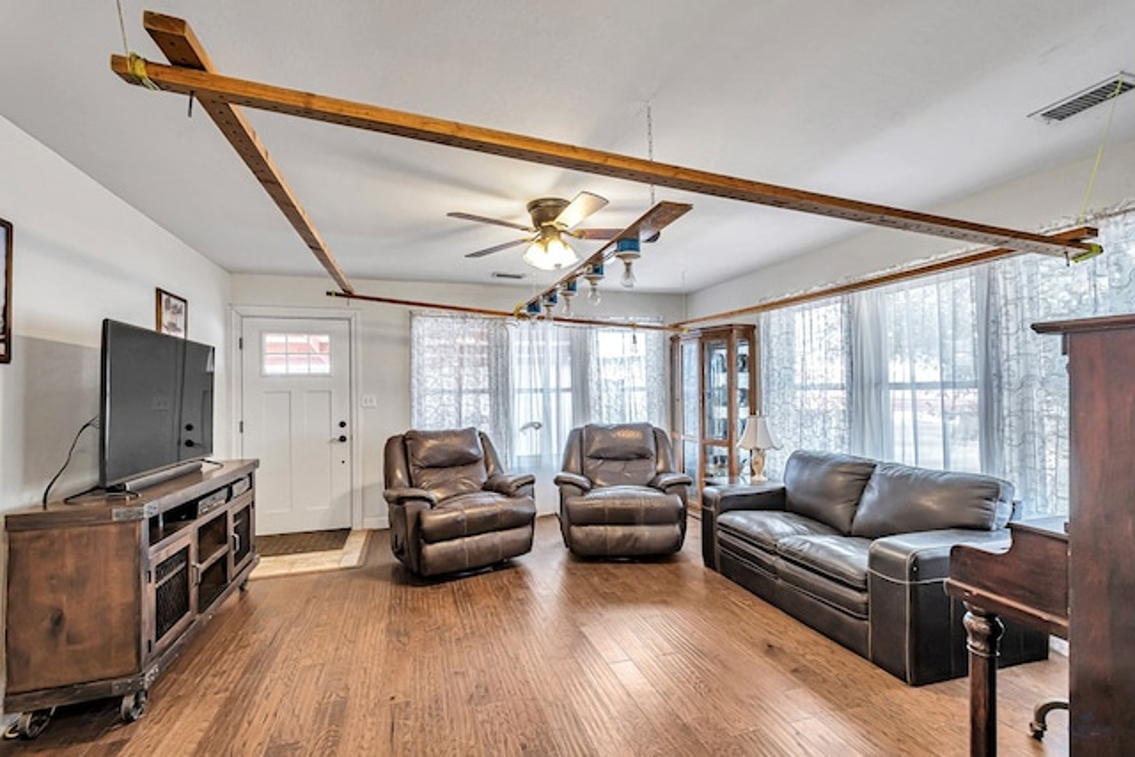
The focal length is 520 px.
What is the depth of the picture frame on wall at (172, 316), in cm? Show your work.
Opposite edges: (156, 287), (186, 338)
Physical span ≈ 38.4 cm
Span in the image = √((186 − 156)² + (338 − 287)²) = 59 px
Distance from the camera = focal length × physical span ÷ span in the image = 520 × 38.4 ÷ 59 = 338.4 cm
